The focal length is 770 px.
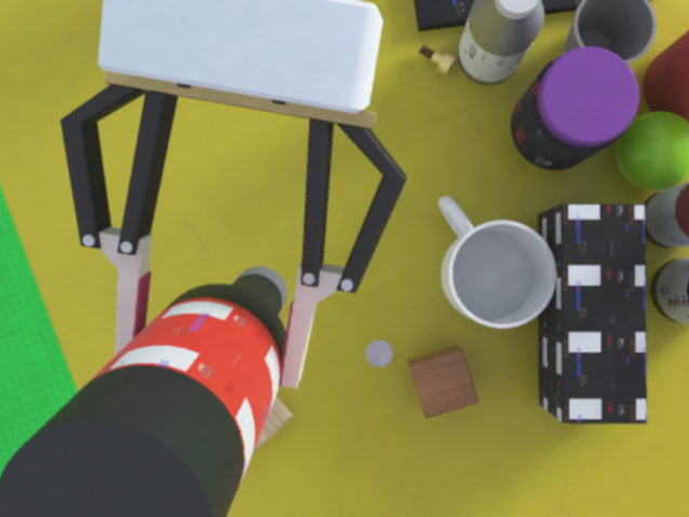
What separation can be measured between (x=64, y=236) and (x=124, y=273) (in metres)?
0.43

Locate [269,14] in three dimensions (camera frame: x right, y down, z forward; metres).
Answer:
(-0.025, -0.082, 0.259)

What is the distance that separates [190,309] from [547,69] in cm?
39.4

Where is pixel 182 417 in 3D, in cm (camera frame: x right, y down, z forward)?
(-4.6, 4.5, 21.9)

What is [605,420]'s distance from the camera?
1.923 ft

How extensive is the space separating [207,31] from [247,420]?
131 millimetres

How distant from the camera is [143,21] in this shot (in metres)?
0.26

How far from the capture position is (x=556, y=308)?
61.3 centimetres

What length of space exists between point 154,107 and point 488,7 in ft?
1.16

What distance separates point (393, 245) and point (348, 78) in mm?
435

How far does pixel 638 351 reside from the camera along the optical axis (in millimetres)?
586

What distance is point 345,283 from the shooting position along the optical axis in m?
0.30

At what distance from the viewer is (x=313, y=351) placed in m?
0.69

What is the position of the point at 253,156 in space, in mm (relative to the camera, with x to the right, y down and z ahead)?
(-82, -92, 700)

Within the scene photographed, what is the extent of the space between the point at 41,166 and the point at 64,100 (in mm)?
63

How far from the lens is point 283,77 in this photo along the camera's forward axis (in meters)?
0.26

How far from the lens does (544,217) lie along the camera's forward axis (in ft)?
2.16

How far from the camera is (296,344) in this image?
310 millimetres
